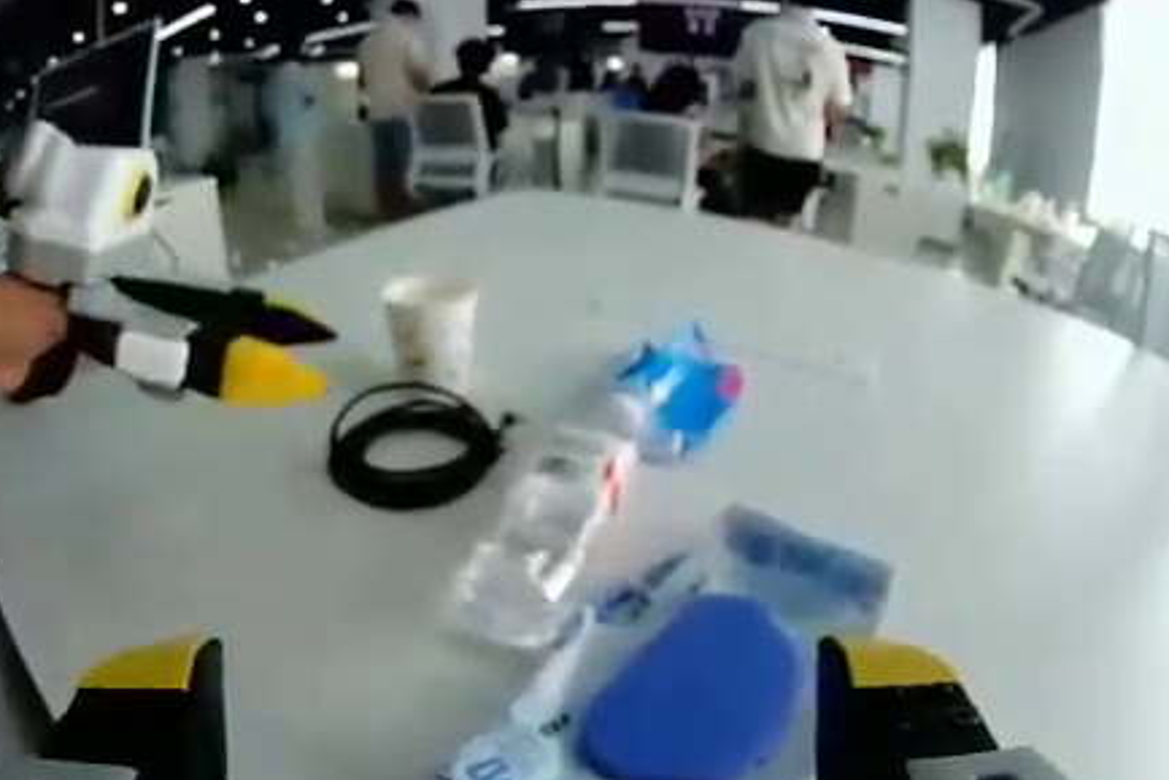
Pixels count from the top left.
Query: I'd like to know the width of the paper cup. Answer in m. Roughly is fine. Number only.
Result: 0.06
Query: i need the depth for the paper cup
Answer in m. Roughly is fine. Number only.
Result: 0.39
